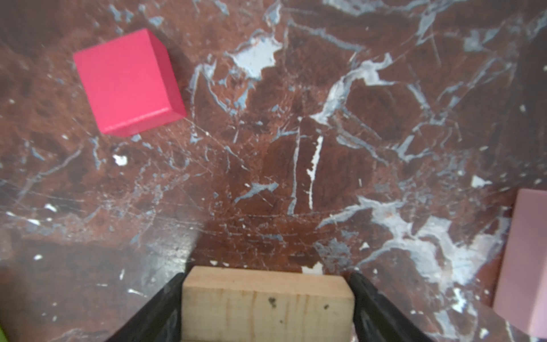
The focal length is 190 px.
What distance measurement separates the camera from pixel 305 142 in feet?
0.298

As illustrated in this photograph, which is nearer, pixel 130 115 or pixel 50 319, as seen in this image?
pixel 130 115

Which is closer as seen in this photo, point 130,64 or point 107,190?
point 130,64

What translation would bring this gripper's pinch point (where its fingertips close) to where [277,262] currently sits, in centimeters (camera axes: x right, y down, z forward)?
(0.6, -0.8, 0.3)

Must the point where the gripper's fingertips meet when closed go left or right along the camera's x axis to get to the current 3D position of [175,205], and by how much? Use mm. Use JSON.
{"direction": "left", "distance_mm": 44}

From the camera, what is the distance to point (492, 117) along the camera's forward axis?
9.0 centimetres

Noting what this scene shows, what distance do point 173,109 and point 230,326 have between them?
8.9cm

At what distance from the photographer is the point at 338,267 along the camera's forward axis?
97 millimetres

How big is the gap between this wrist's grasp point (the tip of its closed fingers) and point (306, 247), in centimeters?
2.6

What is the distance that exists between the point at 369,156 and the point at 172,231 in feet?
0.334

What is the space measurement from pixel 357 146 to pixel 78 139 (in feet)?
0.434

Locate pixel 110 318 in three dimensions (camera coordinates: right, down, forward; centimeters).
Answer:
(-8.2, 7.2, 10.1)

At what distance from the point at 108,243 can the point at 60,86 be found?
73mm

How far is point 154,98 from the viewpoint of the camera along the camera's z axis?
0.244 feet

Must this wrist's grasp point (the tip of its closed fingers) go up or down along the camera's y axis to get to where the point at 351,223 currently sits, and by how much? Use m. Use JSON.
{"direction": "up", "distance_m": 0.027}

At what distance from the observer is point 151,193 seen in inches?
3.68

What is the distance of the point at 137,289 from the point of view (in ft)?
0.324

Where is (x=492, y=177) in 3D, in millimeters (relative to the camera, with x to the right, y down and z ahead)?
(109, 2, 92)

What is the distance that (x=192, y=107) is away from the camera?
89mm

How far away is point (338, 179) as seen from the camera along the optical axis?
0.093m

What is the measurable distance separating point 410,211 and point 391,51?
71 millimetres

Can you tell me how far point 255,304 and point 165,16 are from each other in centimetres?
12.5

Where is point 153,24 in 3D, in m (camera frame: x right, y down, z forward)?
(-0.050, -0.061, 0.086)

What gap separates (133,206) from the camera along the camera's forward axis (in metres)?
0.094
